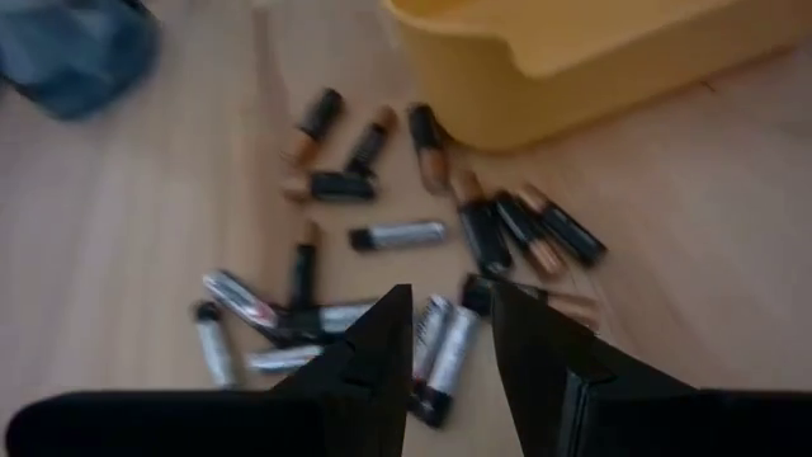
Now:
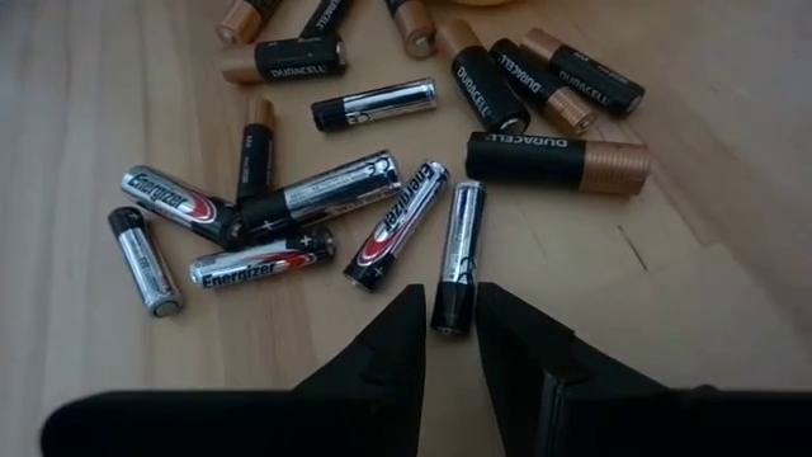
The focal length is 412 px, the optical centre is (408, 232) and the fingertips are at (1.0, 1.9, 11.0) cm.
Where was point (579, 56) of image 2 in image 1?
[559, 213]
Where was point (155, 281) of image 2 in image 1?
[226, 367]
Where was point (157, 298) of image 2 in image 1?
[228, 381]
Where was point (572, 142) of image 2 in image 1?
[541, 293]
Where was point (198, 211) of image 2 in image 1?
[259, 314]
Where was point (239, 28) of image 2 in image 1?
[298, 157]
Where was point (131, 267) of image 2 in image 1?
[204, 351]
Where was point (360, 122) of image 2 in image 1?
[385, 247]
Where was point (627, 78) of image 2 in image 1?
[594, 236]
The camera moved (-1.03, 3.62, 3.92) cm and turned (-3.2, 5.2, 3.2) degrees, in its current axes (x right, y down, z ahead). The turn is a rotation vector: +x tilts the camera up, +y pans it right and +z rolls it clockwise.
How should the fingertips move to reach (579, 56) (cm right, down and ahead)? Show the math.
Same point in image 1: (559, 213)
Lens distortion: small
Corrected for the turn = (559, 213) rotated by (3.2, -5.2, -3.2) degrees = (517, 184)
Disparity in y = 184 - 56 = 128 px
Pixels from centre = 184 - 232 = -48 px
Depth = (focal length * move down - pixels from centre * move ahead) / disparity = (412 * 3.62 - (-48) * 3.92) / 128 = (1491.44 - (-188.16)) / 128 = 1679.6 / 128 = 13.1 cm
Right of the camera = (x - centre x) * depth / focal length = (579 - 408) * 13.1 / 412 = 5.4 cm
Down from the camera = (y - centre y) * depth / focal length = (56 - 232) * 13.1 / 412 = -5.6 cm
Offset = (right, down, depth) - fingertips = (5.4, -5.6, 13.1) - (1.0, 1.9, 11.0) = (4.4, -7.5, 2.1) cm
Between the fingers? no
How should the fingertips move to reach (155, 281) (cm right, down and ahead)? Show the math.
Same point in image 1: (226, 367)
Lens distortion: small
Corrected for the turn = (226, 367) rotated by (3.2, -5.2, -3.2) degrees = (191, 359)
Disparity in y = 359 - 281 = 78 px
Pixels from centre = 359 - 232 = 127 px
Depth = (focal length * move down - pixels from centre * move ahead) / disparity = (412 * 3.62 - 127 * 3.92) / 78 = (1491.44 - 497.84) / 78 = 993.6 / 78 = 12.7 cm
Right of the camera = (x - centre x) * depth / focal length = (155 - 408) * 12.7 / 412 = -7.8 cm
Down from the camera = (y - centre y) * depth / focal length = (281 - 232) * 12.7 / 412 = 1.5 cm
Offset = (right, down, depth) - fingertips = (-7.8, 1.5, 12.7) - (1.0, 1.9, 11.0) = (-8.8, -0.4, 1.7) cm
Between the fingers? no
